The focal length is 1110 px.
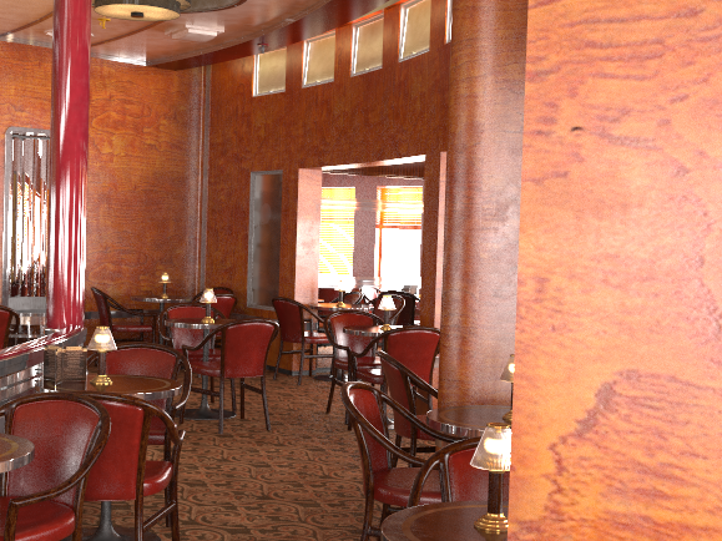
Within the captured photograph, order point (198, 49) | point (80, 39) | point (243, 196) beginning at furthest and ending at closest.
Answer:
point (243, 196), point (198, 49), point (80, 39)

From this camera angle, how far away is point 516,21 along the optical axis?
492 centimetres

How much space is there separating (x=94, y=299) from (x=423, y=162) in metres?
3.77

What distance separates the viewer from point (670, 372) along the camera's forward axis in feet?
4.36

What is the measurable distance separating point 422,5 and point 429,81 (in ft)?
2.42

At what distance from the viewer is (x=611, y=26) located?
1347 mm

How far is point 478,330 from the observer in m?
4.98

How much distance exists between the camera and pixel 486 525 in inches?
105

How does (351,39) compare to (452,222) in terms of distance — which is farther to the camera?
(351,39)

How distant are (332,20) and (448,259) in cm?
445

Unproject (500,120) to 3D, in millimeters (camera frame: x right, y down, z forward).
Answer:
(621, -669, 4939)

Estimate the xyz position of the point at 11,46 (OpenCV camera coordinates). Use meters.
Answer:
(-3.35, -2.15, 10.56)

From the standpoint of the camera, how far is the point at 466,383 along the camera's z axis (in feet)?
16.4

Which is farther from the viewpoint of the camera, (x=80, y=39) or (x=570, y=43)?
(x=80, y=39)

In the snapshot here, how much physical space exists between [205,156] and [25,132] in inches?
89.6

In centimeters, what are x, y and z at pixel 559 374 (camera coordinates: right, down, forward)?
(25, 13, 138)

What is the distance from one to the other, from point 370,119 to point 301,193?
5.22 ft

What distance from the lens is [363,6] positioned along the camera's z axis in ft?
27.7

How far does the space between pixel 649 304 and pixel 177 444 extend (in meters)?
3.27

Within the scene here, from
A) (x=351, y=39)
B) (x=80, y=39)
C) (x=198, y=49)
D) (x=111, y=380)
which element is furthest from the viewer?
(x=198, y=49)

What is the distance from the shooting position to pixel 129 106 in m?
11.7

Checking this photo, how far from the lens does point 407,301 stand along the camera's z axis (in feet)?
38.9

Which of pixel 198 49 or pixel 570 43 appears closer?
pixel 570 43
